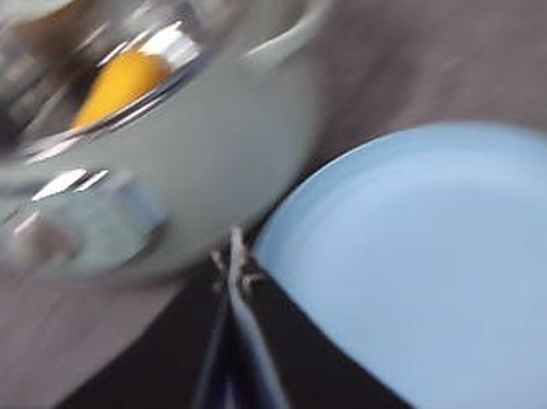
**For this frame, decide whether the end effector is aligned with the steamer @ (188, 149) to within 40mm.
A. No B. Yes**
A.

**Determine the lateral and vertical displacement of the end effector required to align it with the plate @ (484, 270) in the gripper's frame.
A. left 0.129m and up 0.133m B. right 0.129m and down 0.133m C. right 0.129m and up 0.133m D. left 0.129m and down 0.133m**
B.

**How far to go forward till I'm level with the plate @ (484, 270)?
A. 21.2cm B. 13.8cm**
A.

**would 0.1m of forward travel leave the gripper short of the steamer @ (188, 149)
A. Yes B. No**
A.

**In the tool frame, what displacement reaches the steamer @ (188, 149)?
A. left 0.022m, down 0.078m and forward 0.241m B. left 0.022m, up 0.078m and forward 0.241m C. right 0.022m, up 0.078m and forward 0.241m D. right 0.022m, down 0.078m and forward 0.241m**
A.

